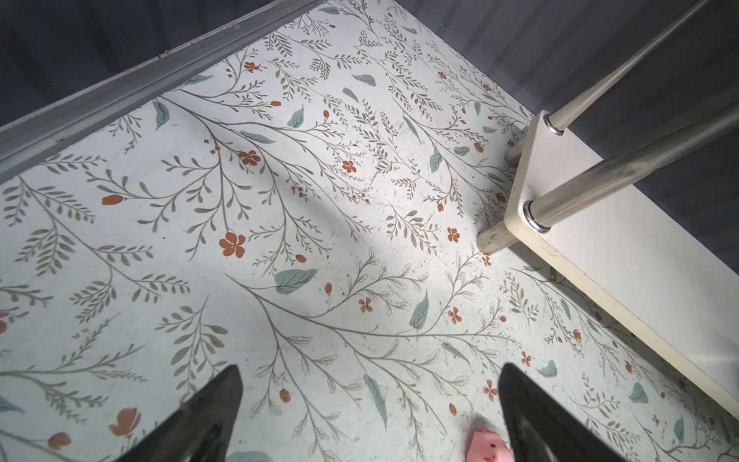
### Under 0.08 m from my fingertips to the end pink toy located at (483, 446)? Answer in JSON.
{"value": false}

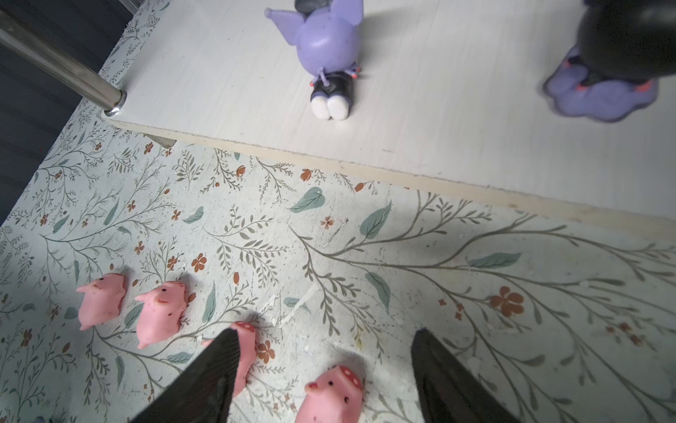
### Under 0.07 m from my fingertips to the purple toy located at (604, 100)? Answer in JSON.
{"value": false}

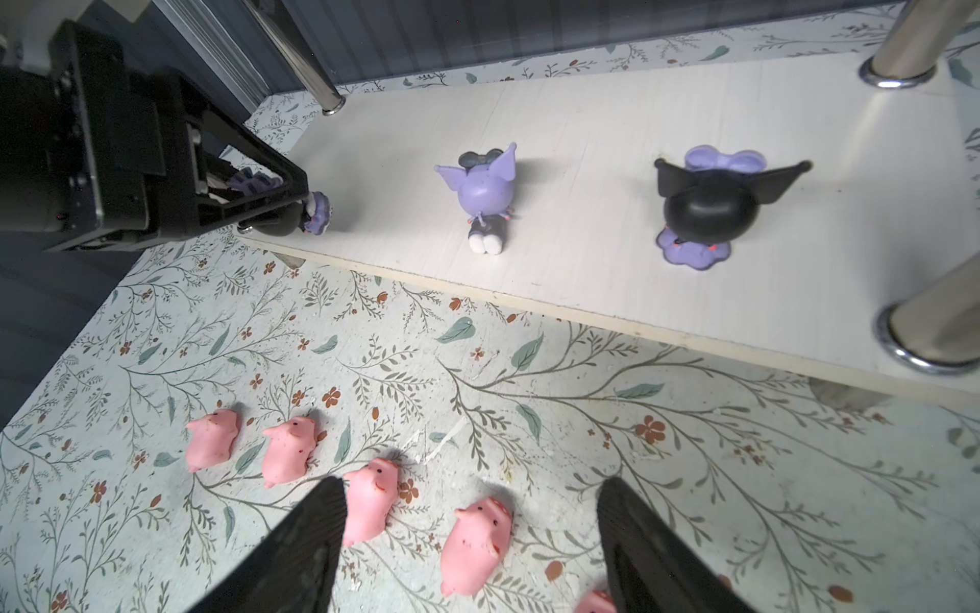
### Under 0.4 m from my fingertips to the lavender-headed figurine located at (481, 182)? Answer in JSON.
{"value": true}

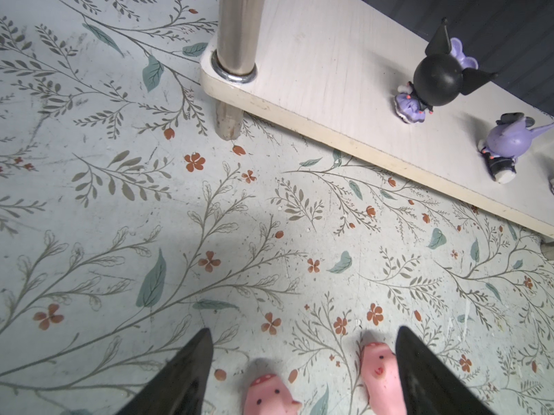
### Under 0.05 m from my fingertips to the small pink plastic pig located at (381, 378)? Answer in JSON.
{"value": false}

